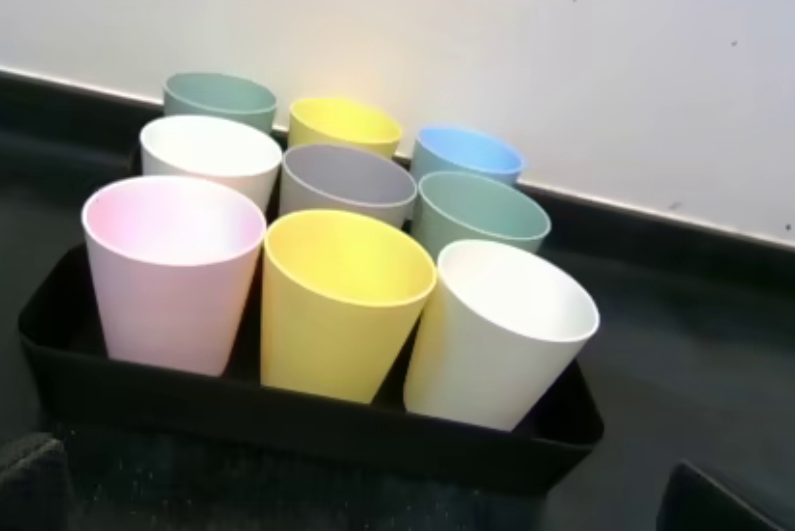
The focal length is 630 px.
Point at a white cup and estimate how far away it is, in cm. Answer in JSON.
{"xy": [211, 147], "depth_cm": 37.9}
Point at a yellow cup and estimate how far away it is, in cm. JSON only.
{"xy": [348, 269], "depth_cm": 33.8}
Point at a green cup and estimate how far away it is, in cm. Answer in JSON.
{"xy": [471, 194], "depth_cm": 41.9}
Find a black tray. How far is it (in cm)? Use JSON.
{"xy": [134, 396], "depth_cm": 27.8}
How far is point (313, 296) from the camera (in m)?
0.263
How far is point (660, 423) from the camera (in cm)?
37.5
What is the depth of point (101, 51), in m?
0.513
